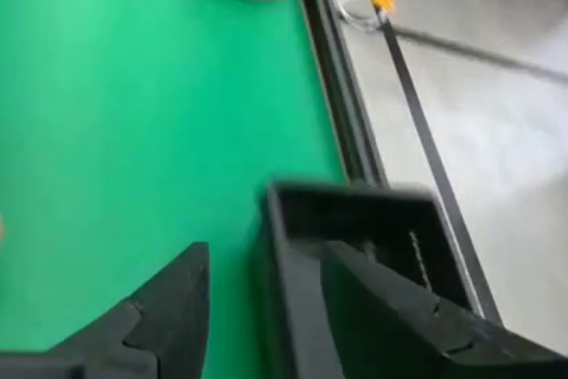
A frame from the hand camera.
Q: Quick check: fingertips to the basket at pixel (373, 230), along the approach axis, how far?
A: 16.1 centimeters.
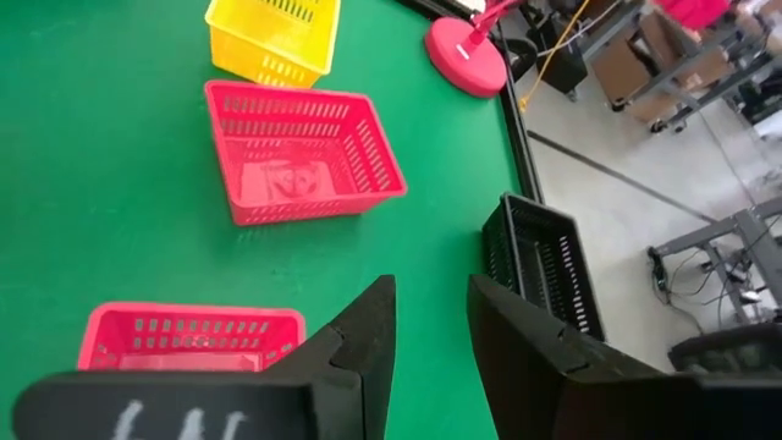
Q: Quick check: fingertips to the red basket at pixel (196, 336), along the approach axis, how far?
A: 10.6 centimeters.
